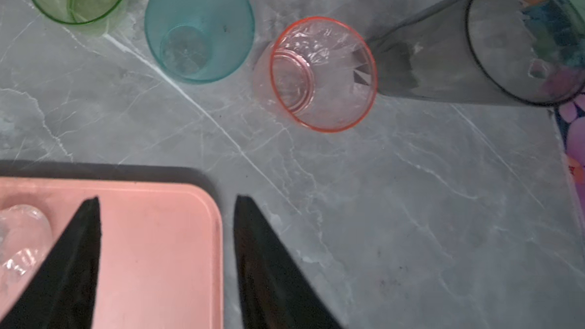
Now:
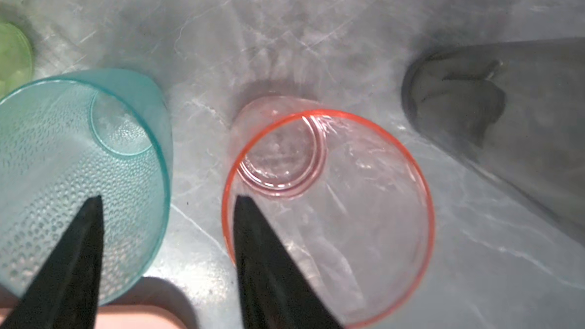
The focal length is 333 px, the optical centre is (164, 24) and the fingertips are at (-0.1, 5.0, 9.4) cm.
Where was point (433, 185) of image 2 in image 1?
[377, 120]
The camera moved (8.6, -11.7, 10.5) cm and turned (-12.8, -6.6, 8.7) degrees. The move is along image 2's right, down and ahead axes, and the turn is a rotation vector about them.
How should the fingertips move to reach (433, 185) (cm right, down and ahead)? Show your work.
In image 1: (377, 120)
Lens distortion: small
Without the rotation = (377, 120) rotated by (12.8, 6.6, -8.7) degrees = (436, 10)
Parallax in y = 10 − 185 = -175 px
Pixels from centre = 10 − 24 = -14 px
Depth = (focal length × move down − pixels from centre × move ahead) / parallax = (333 × (-11.7) − (-14) × 10.5) / (-175) = (-3896.1 − (-147)) / (-175) = -3749.1 / (-175) = 21.4 cm
Right of the camera ≈ 17.2 cm
Down from the camera ≈ 9.8 cm
From the fingertips = (right, down, depth) − fingertips = (17.2, 9.8, 21.4) − (-0.1, 5.0, 9.4) = (17.3, 4.8, 12.0) cm
Between the fingers? no
